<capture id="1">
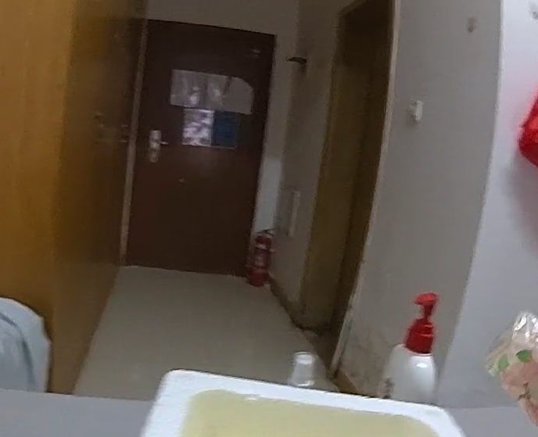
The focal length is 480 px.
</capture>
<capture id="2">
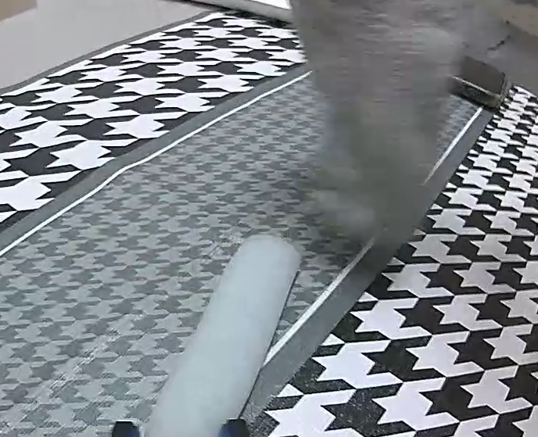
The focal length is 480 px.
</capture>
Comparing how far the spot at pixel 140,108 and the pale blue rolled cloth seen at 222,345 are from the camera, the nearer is the pale blue rolled cloth seen at 222,345.
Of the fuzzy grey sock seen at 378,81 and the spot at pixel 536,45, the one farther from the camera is the spot at pixel 536,45.
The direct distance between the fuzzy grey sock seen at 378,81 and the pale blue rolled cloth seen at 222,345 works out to 0.3 ft.
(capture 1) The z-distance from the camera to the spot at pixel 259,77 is 12.7 ft.
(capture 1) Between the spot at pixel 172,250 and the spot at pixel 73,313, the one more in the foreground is the spot at pixel 73,313.
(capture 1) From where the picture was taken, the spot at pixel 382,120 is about 7.3 ft away.
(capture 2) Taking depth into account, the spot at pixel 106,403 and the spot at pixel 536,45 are 6.7 ft apart.
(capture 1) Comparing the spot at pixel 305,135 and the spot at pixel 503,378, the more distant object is the spot at pixel 305,135.
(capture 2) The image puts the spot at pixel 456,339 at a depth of 0.5 ft.
